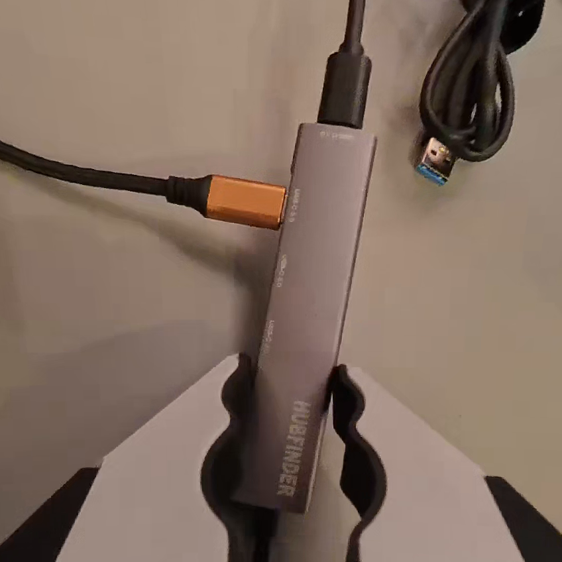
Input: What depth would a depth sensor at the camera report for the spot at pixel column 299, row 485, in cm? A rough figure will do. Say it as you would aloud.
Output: Thirteen centimetres
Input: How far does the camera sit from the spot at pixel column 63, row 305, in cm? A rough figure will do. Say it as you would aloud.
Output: Fifteen centimetres
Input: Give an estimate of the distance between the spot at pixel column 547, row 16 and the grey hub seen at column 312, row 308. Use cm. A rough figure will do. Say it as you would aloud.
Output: Twenty-one centimetres
